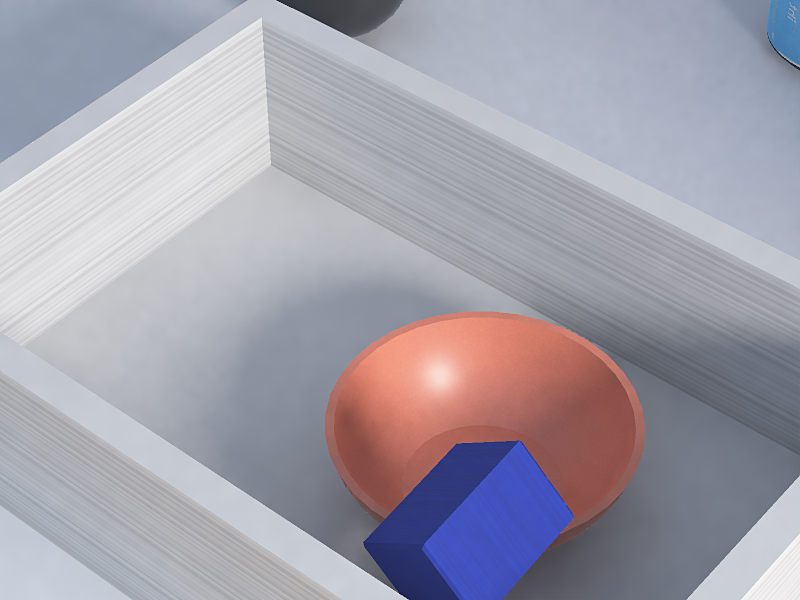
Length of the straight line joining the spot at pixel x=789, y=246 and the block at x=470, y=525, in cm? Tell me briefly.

Looks like 24.9 centimeters.

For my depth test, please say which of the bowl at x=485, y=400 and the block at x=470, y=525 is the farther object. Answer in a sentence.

My answer is the bowl.

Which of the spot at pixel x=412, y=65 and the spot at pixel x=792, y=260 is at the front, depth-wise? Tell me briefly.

The spot at pixel x=792, y=260, by the look of it.

